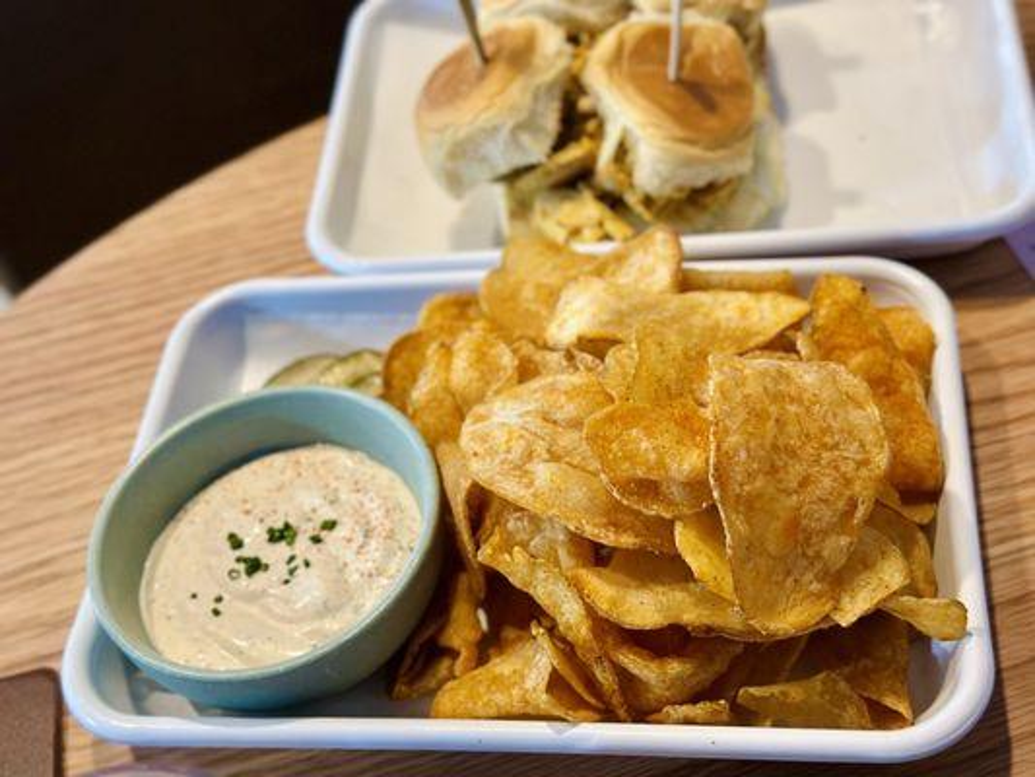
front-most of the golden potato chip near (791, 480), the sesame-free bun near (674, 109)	The golden potato chip.
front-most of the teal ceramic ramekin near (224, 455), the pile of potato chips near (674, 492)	The pile of potato chips.
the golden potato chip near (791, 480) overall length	65 mm.
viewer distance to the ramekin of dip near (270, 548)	469 mm.
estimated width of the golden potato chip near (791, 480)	41 mm.
